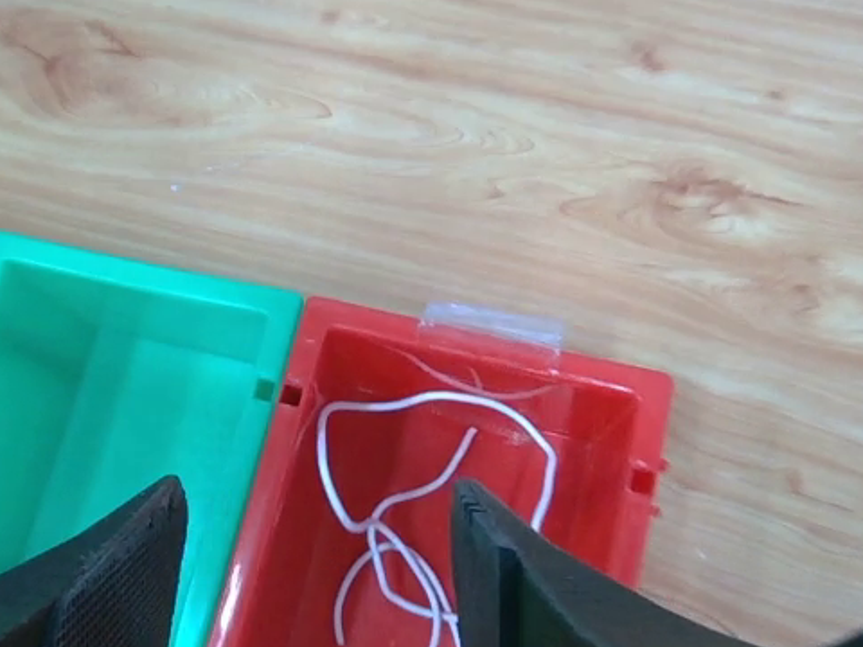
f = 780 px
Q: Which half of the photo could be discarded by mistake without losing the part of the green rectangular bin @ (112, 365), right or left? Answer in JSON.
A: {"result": "right"}
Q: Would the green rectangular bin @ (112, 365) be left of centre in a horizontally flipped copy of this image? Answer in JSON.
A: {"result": "no"}
